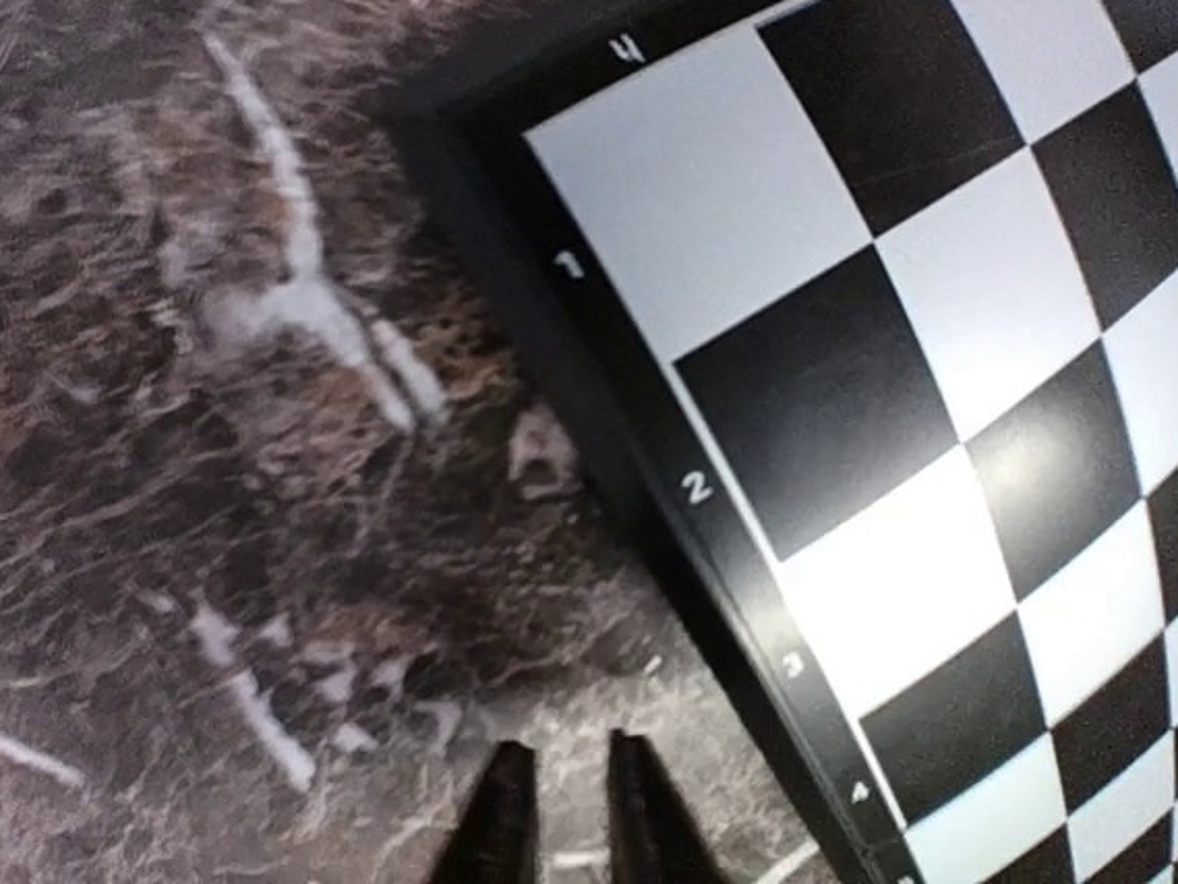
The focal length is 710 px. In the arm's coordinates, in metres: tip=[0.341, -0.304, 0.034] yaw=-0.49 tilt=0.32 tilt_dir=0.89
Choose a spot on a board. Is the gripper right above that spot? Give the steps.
Board: at (849, 226)
Spot straight below the gripper: (567, 706)
Offset right in the image ≈ 0.036 m
Offset up in the image ≈ 0.075 m
Image right, in the arm's axes = (cos(yaw), sin(yaw)) = (cos(-0.49), sin(-0.49)) = (0.882, -0.471)
Image up, in the arm's axes = (-sin(yaw), cos(yaw)) = (0.471, 0.882)
Move = offset right × image right + offset up × image up = 0.036 × (0.882, -0.471) + 0.075 × (0.471, 0.882) = (0.067, 0.049) m
New position = tip + move = (0.341, -0.304) + (0.067, 0.049) = (0.408, -0.255) m
Length of the move = √(0.067² + 0.049²) = 0.083 m
Lined up (within 0.02 m)? 0.083 ≥ 0.02, so no
